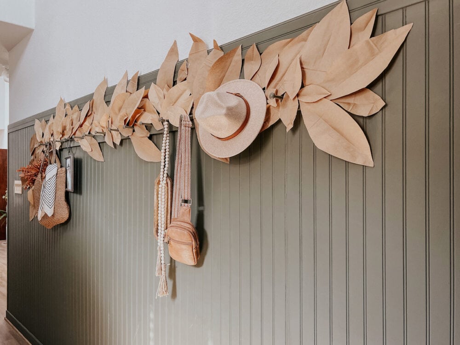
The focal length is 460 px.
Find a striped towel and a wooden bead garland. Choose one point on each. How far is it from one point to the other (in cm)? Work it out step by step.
Striped towel: at (48, 192), depth: about 293.1 cm
Wooden bead garland: at (163, 213), depth: about 205.8 cm
Gap across the image: about 85.5 cm
Depth gap = 293.1 - 205.8 = 87.3 cm
Distance = sqrt(gap across the image^2 + depth gap^2) = sqrt(85.5^2 + 87.3^2) = 122.2 cm
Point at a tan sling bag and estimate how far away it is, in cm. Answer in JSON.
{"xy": [182, 202], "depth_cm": 197.3}
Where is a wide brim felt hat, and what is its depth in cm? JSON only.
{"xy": [248, 129], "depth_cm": 174.5}
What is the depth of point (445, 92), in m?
1.393
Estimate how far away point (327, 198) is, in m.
1.610
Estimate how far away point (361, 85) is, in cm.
150.4
